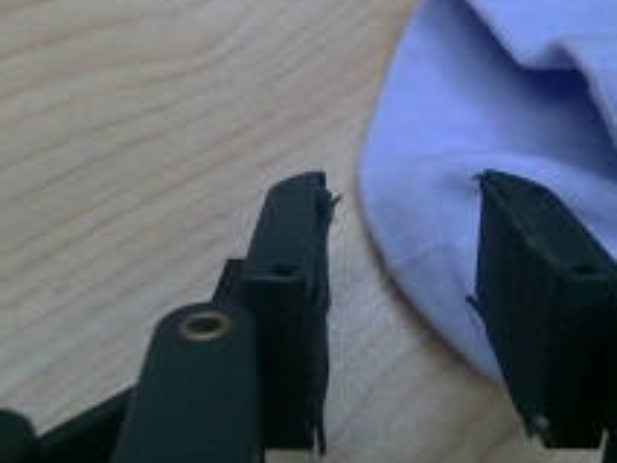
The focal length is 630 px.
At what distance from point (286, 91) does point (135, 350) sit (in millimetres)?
65

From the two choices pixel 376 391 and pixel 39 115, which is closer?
pixel 376 391

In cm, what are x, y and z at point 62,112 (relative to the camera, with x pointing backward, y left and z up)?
(-13.8, 5.3, 2.6)

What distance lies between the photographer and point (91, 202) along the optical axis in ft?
0.420

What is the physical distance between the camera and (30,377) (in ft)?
0.368

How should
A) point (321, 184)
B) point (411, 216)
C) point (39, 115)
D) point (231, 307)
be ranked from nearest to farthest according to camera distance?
point (231, 307), point (321, 184), point (411, 216), point (39, 115)

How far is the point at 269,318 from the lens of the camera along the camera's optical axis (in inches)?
2.93

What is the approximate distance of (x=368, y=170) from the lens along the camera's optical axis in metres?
0.127

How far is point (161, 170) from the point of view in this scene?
13.2 cm

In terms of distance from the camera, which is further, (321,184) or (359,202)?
(359,202)

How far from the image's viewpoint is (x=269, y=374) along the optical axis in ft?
0.252

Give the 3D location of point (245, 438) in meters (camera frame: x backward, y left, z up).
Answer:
(-0.056, 0.005, -0.018)

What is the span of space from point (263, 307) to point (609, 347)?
1.55 inches

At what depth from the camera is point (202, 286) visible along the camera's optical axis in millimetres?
120

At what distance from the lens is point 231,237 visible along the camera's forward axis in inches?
4.93

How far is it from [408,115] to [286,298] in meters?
0.073

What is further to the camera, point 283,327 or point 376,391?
point 376,391

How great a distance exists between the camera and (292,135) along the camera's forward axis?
0.137m

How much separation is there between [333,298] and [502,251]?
42 mm

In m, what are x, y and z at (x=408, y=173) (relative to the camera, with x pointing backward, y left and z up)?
(-0.116, -0.019, 0.011)

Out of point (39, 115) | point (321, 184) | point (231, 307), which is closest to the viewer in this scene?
point (231, 307)

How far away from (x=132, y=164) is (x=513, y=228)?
8.3 centimetres

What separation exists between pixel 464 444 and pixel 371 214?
4.4 centimetres
